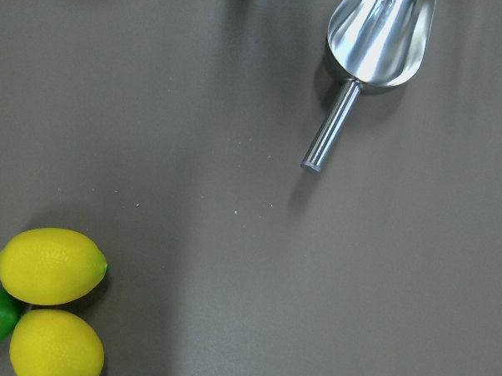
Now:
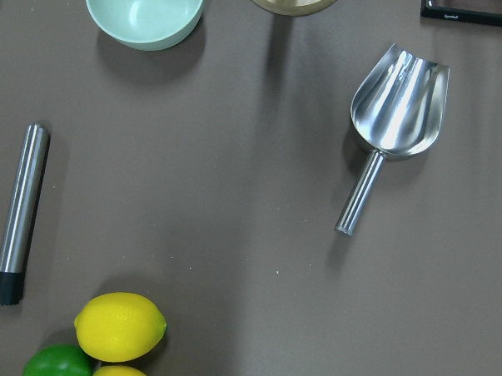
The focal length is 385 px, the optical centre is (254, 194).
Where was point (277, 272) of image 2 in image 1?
[235, 212]
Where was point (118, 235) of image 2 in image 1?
[52, 164]
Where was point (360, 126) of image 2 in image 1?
[336, 51]
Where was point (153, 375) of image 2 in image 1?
[93, 320]
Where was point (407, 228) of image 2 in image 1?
[377, 170]
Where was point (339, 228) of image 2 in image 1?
[306, 163]
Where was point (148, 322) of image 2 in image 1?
[85, 262]
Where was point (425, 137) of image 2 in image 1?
[405, 70]
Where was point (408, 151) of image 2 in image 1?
[386, 84]
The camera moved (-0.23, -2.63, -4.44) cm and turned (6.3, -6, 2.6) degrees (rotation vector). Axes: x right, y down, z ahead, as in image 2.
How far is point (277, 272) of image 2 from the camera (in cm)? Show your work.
Same point in image 1: (235, 212)
Lens distortion: small
With the camera's turn undone = (235, 212) rotated by (-6.3, 6, -2.6) degrees = (277, 255)
Parallax in y = 255 − 272 = -17 px
Pixels from centre = 255 − 194 = 61 px
Depth = (focal length × move down − pixels from centre × move ahead) ÷ parallax = (385 × (-2.63) − 61 × (-4.44)) ÷ (-17) = (-1012.55 − (-270.84)) ÷ (-17) = -741.71 ÷ (-17) = 43.6 cm
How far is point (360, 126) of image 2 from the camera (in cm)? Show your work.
Same point in image 1: (336, 51)
Lens distortion: small
With the camera's turn undone = (336, 51) rotated by (-6.3, 6, -2.6) degrees = (370, 90)
Parallax in y = 90 − 126 = -36 px
Pixels from centre = 90 − 194 = -104 px
Depth = (focal length × move down − pixels from centre × move ahead) ÷ parallax = (385 × (-2.63) − (-104) × (-4.44)) ÷ (-36) = (-1012.55 − 461.76) ÷ (-36) = -1474.31 ÷ (-36) = 41.0 cm
